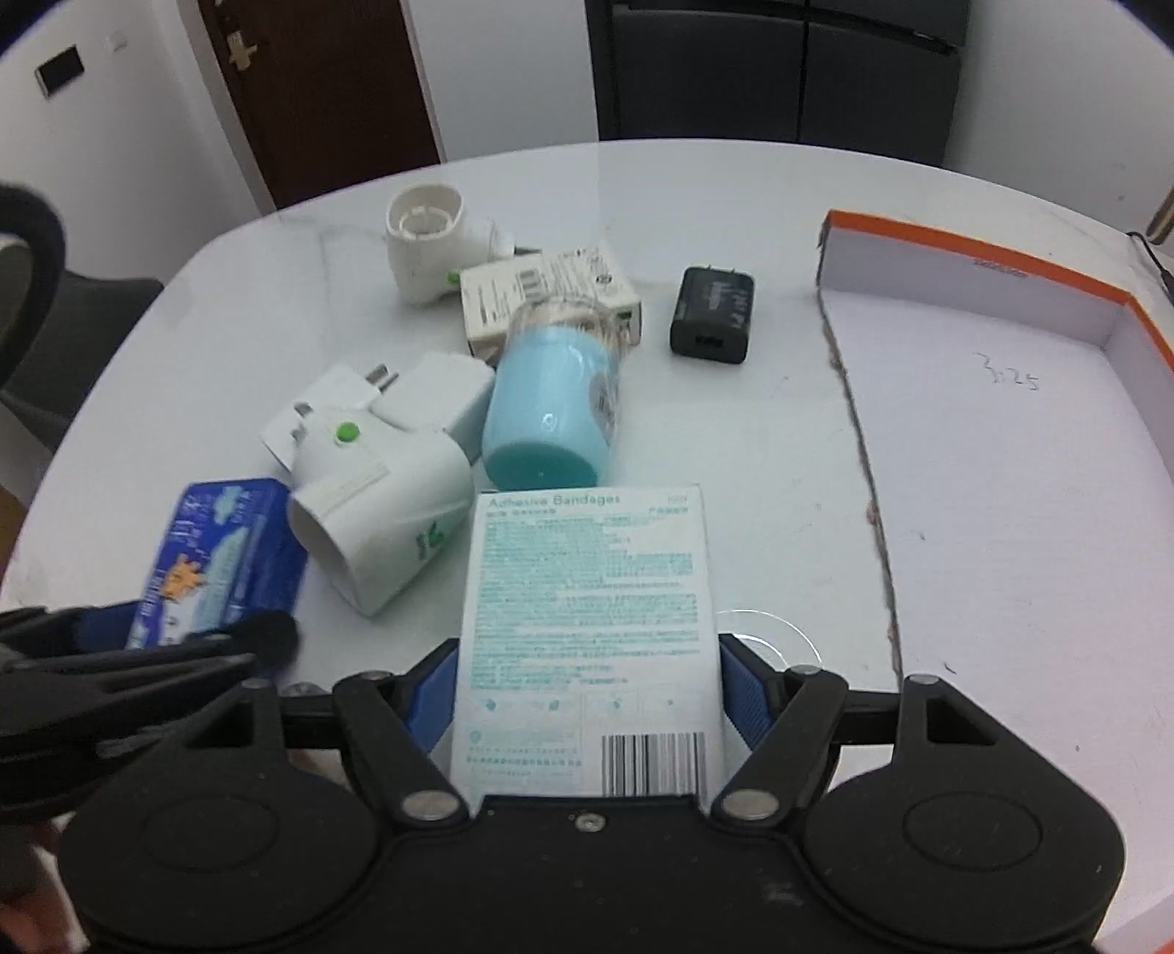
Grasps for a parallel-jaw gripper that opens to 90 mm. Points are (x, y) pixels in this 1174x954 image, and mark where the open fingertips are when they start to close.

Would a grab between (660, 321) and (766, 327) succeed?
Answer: Yes

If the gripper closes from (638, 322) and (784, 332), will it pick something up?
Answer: No

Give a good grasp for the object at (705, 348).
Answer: [[655, 313], [772, 332]]

